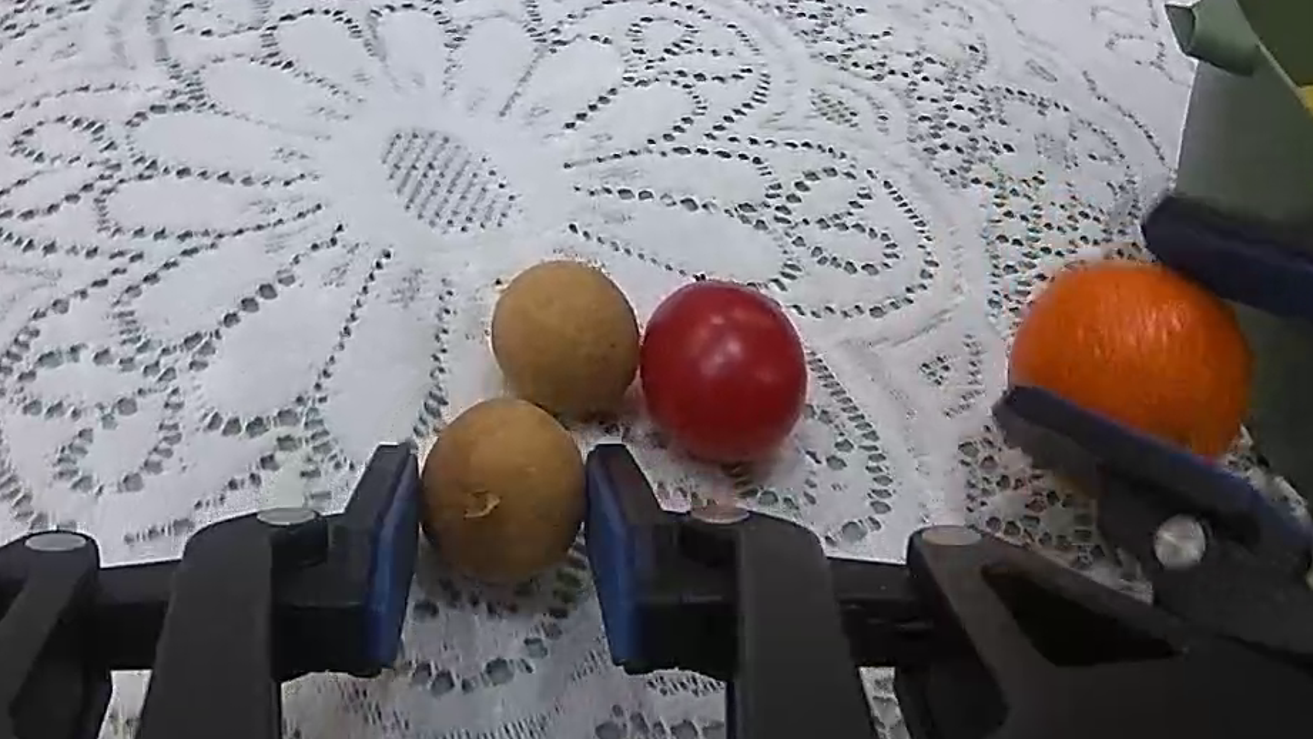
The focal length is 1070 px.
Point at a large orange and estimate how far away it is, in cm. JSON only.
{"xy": [1136, 345], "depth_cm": 15.1}
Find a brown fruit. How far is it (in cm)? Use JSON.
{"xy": [503, 480], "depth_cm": 14.3}
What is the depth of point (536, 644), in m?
0.158
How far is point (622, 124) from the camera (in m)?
0.265
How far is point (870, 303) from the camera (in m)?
0.227
